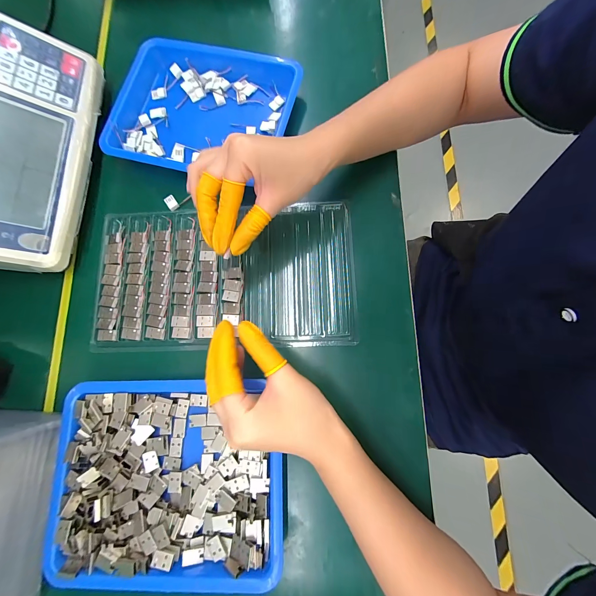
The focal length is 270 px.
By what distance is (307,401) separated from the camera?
0.697 feet

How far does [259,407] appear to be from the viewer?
7.70 inches

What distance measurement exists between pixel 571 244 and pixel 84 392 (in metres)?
0.440

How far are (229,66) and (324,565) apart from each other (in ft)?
1.825

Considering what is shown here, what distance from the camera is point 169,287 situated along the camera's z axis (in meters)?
0.302

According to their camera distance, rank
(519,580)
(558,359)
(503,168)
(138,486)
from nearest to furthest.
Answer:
(558,359) < (138,486) < (519,580) < (503,168)

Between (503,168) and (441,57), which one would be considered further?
(503,168)

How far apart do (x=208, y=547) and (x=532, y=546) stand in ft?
3.876

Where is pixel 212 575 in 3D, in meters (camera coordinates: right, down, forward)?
(-0.074, 0.242, 0.242)

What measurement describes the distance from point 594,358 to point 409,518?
0.183 metres

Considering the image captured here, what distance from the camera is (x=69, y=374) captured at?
0.299m

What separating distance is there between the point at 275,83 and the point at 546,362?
0.415 m

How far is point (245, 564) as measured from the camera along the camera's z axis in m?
0.242

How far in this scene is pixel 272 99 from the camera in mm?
341

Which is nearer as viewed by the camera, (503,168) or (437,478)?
(437,478)

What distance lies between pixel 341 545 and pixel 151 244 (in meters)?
0.367

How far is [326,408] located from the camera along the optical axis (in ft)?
0.709

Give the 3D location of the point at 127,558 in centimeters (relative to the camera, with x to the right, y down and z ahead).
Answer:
(-15.1, 23.0, 24.5)

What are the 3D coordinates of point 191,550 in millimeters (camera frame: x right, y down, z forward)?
(-97, 229, 252)

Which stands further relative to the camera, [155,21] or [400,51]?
[400,51]

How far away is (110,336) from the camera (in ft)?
0.974

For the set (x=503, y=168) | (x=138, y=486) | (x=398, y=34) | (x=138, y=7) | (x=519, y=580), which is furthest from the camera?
(x=398, y=34)

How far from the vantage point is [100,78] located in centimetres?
33.3
